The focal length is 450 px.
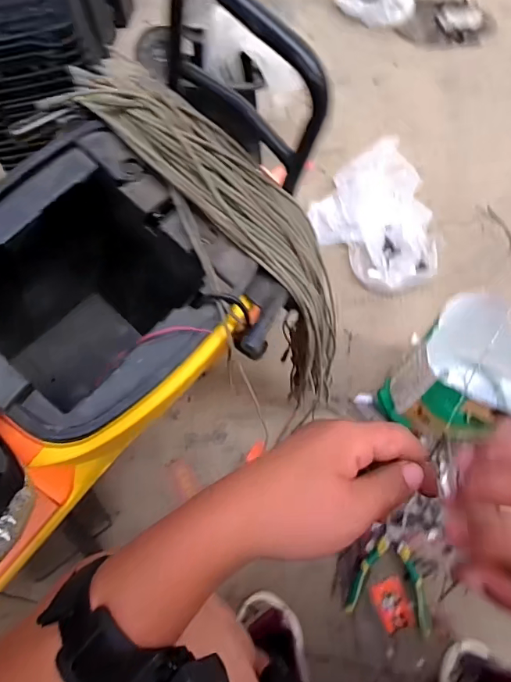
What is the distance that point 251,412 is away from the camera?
97.8 cm

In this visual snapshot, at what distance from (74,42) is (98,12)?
763 mm

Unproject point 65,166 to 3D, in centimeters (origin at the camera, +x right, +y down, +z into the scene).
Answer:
(-19.7, -18.1, 45.6)

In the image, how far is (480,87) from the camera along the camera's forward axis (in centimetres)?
145.2

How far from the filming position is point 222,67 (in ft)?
3.501

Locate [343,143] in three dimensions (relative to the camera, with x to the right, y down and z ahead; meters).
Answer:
(0.247, -0.560, 1.255)

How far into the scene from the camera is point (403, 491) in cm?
26.9

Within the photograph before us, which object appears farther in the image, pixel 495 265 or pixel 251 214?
pixel 495 265

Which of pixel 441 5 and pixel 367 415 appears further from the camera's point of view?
pixel 441 5

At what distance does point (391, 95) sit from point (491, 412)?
3.731ft

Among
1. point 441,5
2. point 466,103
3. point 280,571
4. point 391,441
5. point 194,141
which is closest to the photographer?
point 391,441

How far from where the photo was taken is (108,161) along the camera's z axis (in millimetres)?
456

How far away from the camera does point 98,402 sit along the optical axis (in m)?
0.419

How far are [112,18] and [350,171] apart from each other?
1.150 meters

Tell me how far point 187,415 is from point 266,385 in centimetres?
18.3

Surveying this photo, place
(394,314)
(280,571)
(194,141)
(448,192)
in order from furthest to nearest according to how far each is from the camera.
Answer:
(448,192)
(394,314)
(280,571)
(194,141)

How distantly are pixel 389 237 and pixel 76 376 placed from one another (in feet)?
2.699

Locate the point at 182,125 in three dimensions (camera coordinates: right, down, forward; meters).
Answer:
(-0.073, -0.216, 0.441)

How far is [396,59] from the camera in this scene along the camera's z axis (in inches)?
60.54

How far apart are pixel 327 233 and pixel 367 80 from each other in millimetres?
742

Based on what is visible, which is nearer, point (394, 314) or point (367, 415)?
point (367, 415)

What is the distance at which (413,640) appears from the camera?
0.774m

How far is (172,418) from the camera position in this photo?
0.977 metres
